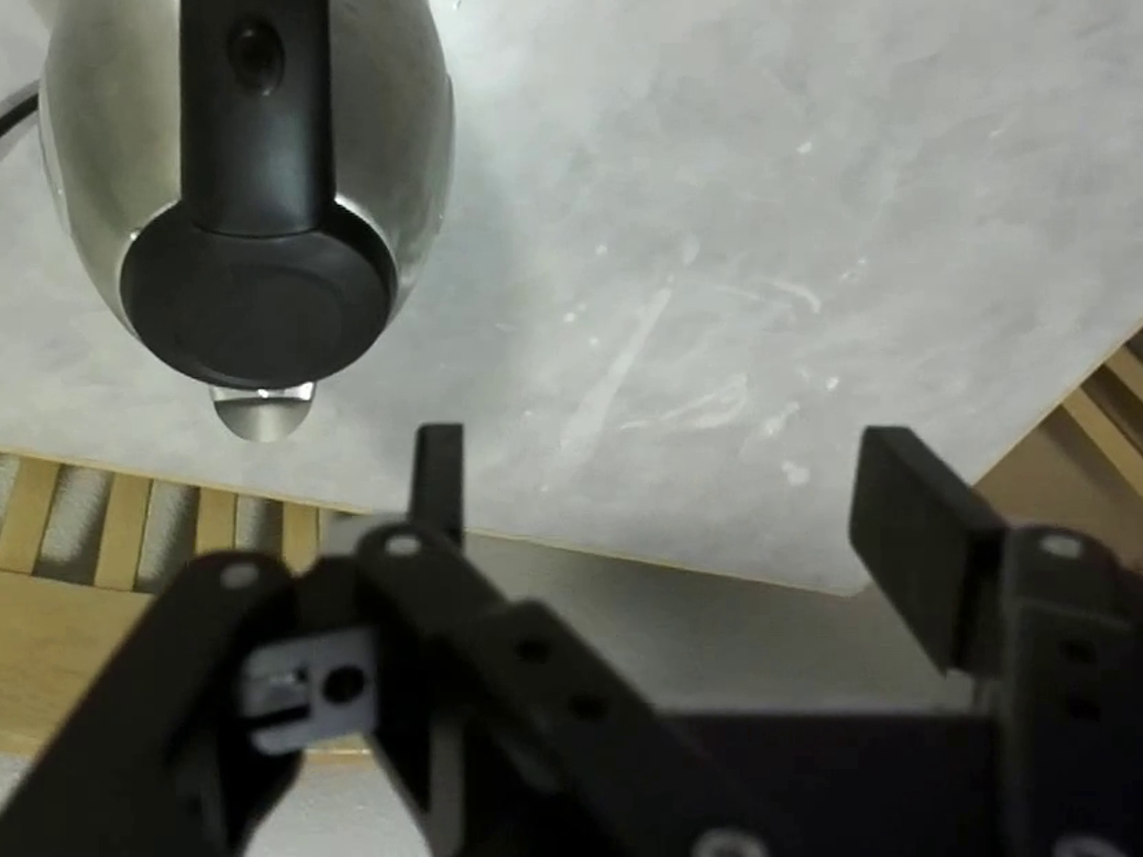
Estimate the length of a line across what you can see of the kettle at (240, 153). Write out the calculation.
Actual size: about 13.4 cm
Edges: (44, 153), (451, 153)
Size in the image = 451 - 44 = 407 px
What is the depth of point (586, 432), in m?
0.713
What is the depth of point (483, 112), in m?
0.531
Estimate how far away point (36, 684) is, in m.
0.617
